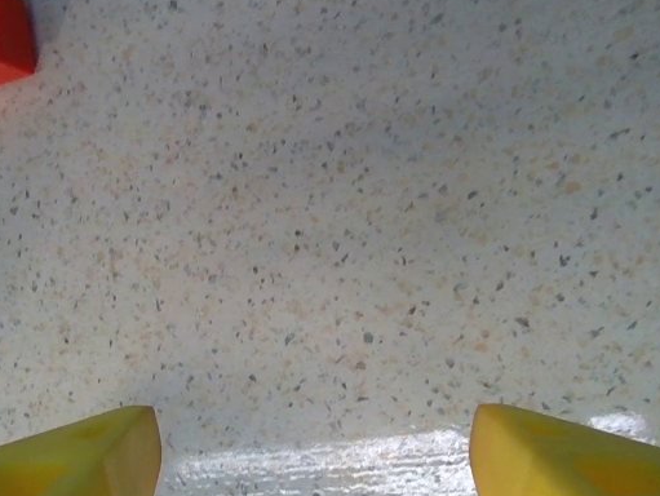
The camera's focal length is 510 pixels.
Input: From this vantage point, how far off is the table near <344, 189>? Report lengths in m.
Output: About 0.176 metres.
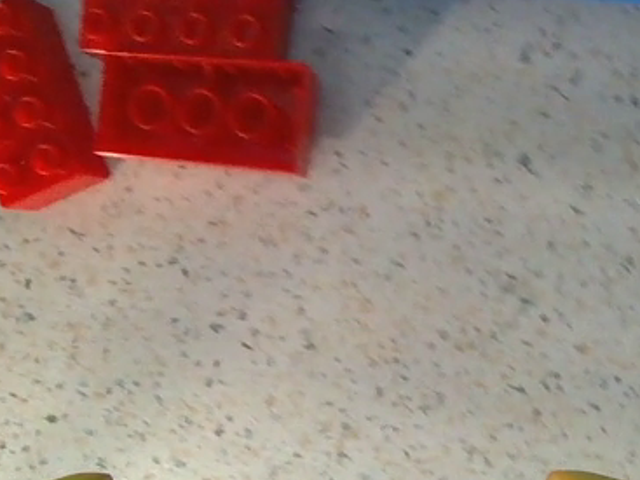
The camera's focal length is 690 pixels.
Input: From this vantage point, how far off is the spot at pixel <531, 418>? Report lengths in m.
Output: About 0.205 metres.
